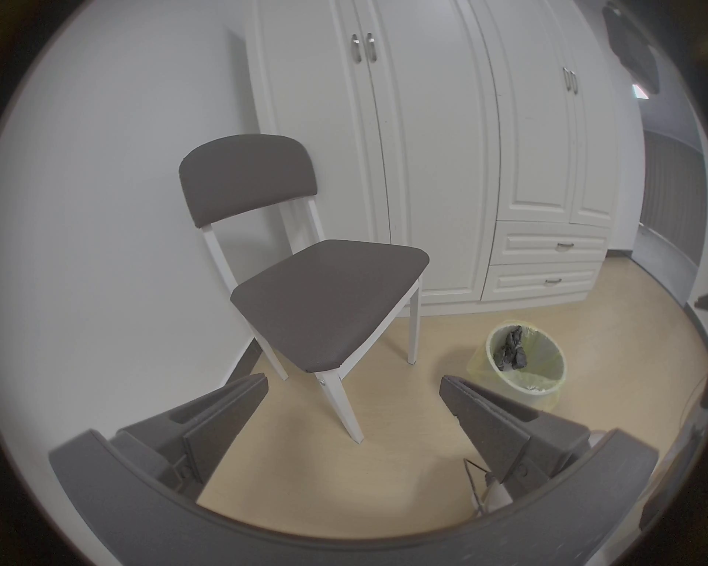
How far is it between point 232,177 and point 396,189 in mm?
482

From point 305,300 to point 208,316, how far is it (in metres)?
0.46

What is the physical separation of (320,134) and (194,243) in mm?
539

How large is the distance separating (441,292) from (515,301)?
0.41 meters

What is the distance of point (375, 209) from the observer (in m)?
0.63

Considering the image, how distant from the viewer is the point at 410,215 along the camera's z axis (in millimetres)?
621

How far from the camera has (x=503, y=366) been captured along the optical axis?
41.5 centimetres

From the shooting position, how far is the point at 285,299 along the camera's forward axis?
0.36 meters

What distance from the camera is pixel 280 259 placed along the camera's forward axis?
0.99 metres

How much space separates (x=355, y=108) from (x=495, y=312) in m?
1.02

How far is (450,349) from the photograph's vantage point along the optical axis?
2.243 ft

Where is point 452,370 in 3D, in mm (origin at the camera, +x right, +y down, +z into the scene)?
(356, 314, 607)

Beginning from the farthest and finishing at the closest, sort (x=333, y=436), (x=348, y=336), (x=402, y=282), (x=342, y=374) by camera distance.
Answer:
(x=333, y=436)
(x=402, y=282)
(x=342, y=374)
(x=348, y=336)

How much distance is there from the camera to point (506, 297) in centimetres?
73.6

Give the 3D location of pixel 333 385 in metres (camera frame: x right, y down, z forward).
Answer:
(-0.030, 0.156, 0.270)

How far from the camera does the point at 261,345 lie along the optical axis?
0.56 m

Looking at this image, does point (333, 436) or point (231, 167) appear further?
point (333, 436)

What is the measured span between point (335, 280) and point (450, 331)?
2.056 feet

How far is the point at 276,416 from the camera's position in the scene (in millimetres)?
541

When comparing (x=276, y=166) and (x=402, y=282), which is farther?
(x=276, y=166)

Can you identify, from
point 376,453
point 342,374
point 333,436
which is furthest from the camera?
point 333,436

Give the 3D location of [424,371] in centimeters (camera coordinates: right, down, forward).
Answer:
(25.5, 31.7, 62.4)

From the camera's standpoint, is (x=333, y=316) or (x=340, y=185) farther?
(x=340, y=185)
